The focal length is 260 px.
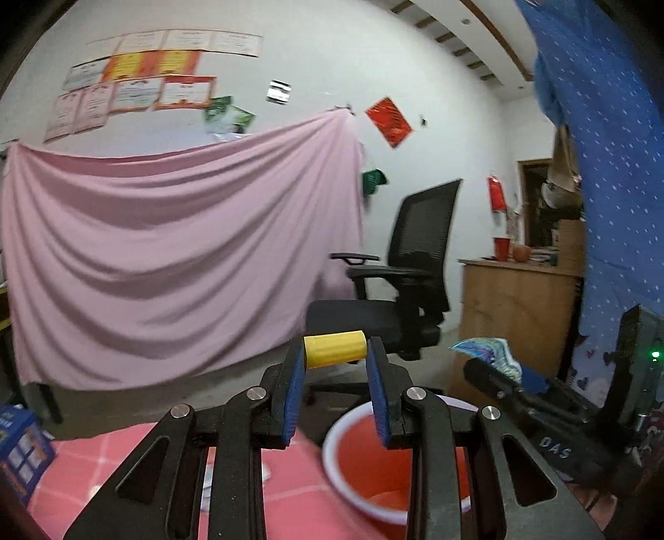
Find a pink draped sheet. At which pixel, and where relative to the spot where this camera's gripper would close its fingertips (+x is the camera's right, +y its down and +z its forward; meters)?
(166, 258), offset (-0.648, -0.122, 0.707)

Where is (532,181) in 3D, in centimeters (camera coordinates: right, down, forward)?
(299.4, -149.3, 274.2)

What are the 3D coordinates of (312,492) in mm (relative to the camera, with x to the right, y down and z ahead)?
(-24, 241, 215)

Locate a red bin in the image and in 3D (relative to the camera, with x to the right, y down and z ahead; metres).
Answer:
(369, 465), at (0.055, 0.278, 0.306)

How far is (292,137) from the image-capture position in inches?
42.66

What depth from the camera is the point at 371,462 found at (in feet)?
1.033

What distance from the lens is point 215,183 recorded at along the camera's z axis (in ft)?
3.020

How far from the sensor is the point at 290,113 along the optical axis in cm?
109.0

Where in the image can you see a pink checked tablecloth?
[84,465]

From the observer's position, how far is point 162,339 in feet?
2.751

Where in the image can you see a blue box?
(21, 449)

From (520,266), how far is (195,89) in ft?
4.874

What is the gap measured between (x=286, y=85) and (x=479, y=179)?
204.8 cm

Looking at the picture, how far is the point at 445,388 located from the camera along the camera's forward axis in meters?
1.167

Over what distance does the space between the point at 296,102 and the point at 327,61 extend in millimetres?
450

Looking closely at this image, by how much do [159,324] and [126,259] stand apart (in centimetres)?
29.2

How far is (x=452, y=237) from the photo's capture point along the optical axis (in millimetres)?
1891

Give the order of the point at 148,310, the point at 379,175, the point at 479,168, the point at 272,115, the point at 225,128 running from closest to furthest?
the point at 148,310, the point at 225,128, the point at 272,115, the point at 379,175, the point at 479,168

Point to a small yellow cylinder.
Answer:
(335,349)

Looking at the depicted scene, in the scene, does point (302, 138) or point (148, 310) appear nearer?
point (148, 310)

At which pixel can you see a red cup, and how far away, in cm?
(501,248), 70.5 cm

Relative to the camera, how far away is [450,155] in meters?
1.831

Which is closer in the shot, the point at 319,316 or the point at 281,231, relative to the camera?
the point at 319,316
